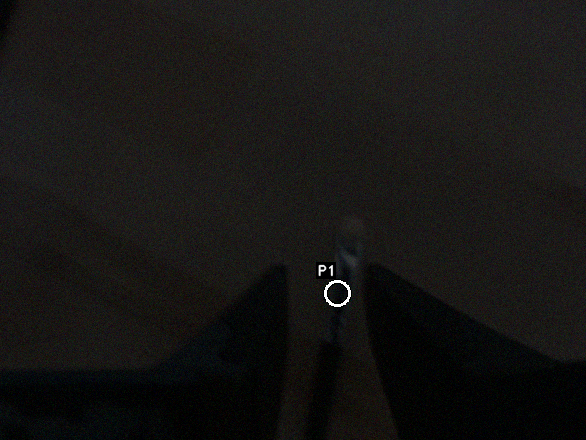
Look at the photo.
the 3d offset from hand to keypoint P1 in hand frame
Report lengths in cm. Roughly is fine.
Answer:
0 to the right / 1 down / 1 forward
